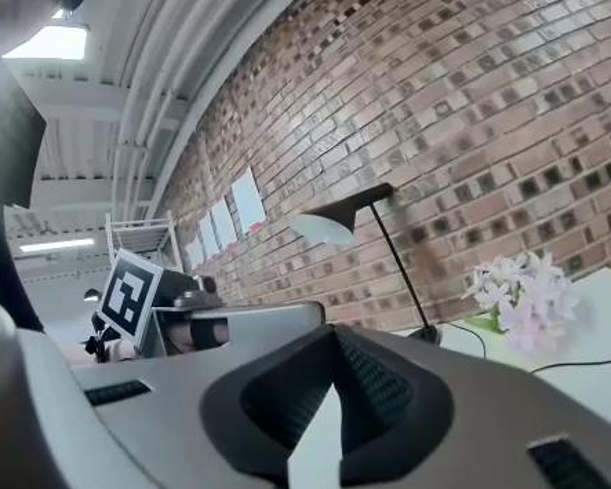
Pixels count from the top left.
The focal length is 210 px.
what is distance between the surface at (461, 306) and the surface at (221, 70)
181.5 cm
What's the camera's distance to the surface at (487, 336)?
36.4 cm
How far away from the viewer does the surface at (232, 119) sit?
107.1 cm
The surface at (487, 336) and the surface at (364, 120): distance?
71.3 cm
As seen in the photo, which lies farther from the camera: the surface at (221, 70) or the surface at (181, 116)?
The surface at (181, 116)
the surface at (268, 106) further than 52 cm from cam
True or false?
True
